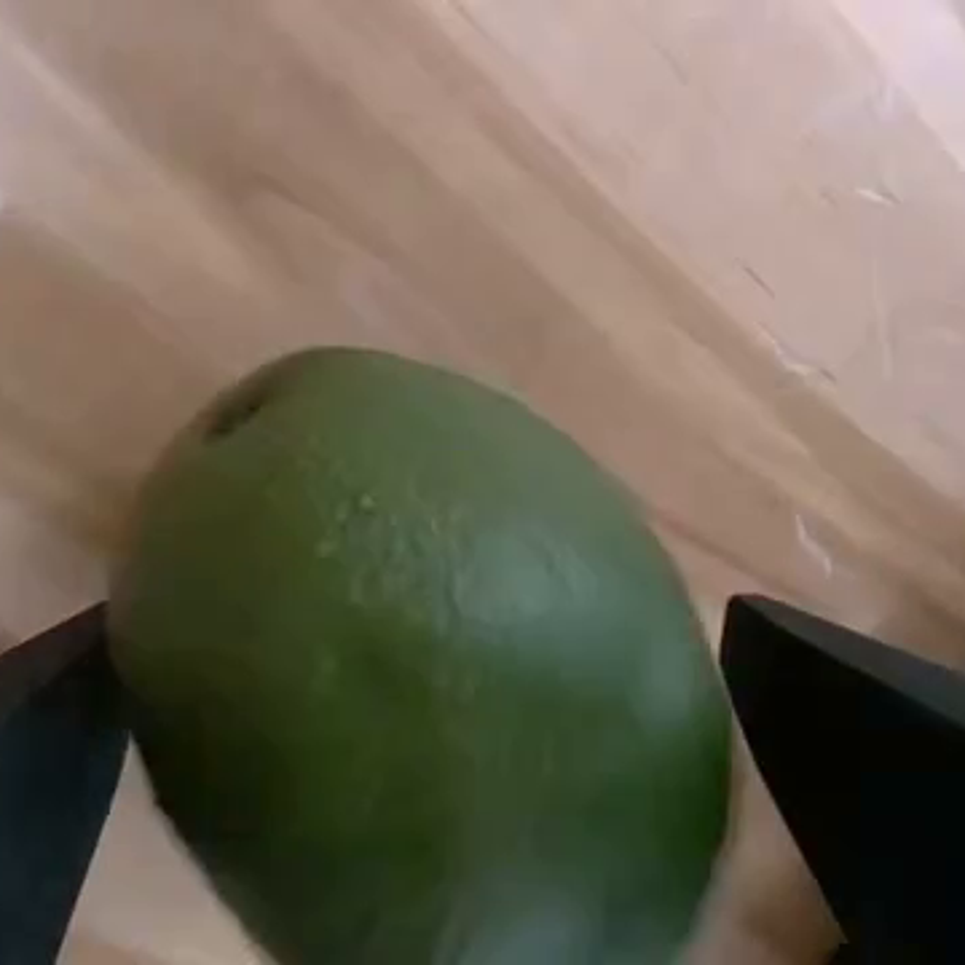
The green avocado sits 1.4 in from the gripper's fingertips.
